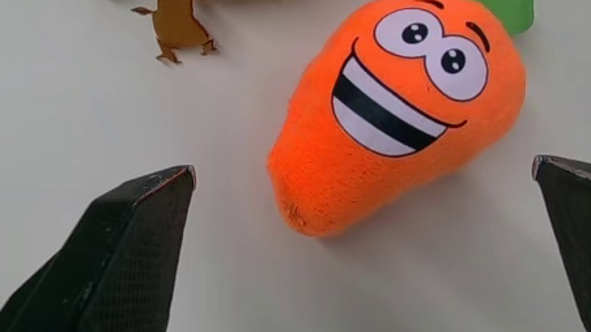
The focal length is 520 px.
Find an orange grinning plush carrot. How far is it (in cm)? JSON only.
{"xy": [416, 85], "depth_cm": 15.2}
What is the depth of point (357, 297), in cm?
16.9
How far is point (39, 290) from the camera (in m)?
0.06
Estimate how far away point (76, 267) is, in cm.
6.5
